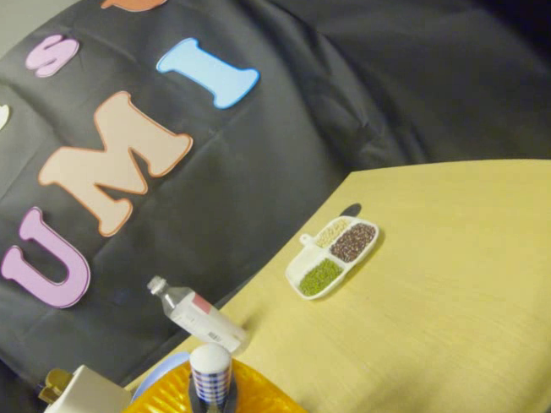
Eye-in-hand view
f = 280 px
How far is point (417,230) from where the picture was taken?
A) 65.6 centimetres
B) 34.5 centimetres
B
Depth reading at point (440,217)?
A) 18.9 centimetres
B) 57.3 centimetres
C) 32.9 centimetres
C
Who's farther from the camera here, point (62,198) or point (448,233)?
A) point (448,233)
B) point (62,198)
B
